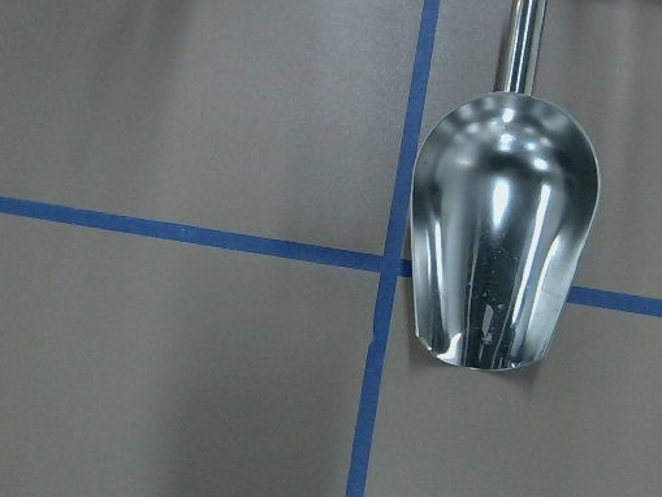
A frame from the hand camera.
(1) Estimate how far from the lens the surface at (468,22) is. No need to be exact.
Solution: approximately 14 in
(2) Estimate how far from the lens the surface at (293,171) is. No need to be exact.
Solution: approximately 14 in
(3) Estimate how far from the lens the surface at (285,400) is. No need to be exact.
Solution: approximately 13 in
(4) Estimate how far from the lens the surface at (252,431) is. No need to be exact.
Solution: approximately 13 in
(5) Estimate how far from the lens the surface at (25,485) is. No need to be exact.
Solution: approximately 13 in
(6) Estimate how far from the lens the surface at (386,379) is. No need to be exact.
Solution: approximately 13 in
